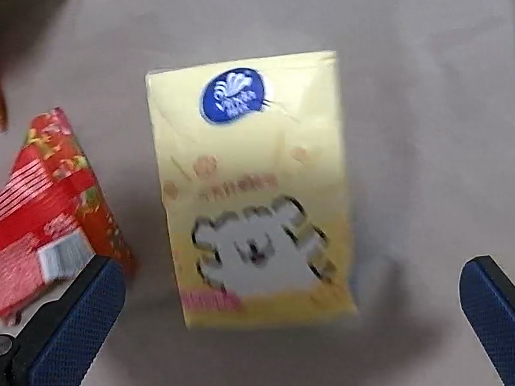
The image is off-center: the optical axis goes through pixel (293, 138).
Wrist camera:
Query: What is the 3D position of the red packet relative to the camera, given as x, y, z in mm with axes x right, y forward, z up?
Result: (-100, 131, -29)
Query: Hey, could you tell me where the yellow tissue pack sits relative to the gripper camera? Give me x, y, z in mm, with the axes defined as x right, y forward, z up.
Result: (-13, 144, -18)
